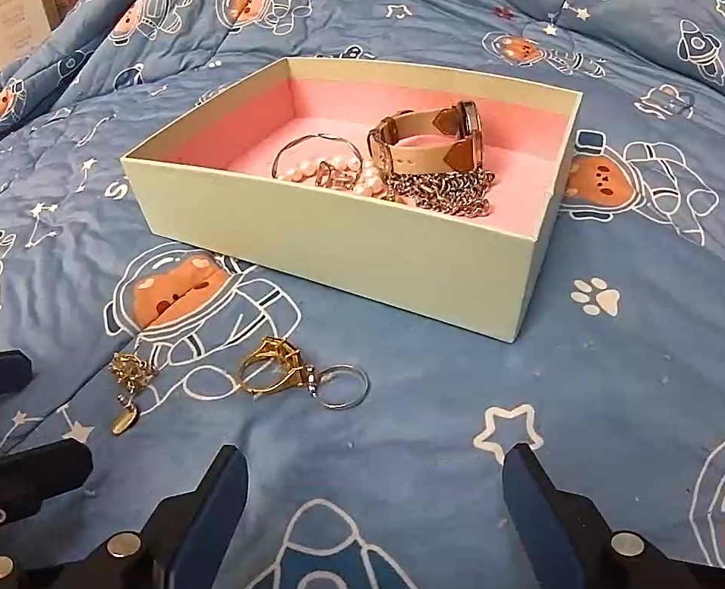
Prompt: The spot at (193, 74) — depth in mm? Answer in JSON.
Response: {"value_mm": 431}

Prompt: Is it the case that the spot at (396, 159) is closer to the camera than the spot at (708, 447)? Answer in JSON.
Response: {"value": false}

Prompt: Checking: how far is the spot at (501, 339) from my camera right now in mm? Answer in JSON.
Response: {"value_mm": 166}

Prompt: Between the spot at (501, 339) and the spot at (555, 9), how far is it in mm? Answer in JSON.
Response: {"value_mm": 412}

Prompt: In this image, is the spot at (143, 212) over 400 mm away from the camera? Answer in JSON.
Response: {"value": false}

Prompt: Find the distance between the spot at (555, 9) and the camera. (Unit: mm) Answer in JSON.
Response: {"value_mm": 388}

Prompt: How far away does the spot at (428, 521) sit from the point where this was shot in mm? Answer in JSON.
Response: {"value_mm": 120}

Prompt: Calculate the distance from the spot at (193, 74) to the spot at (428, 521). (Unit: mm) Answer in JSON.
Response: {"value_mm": 473}

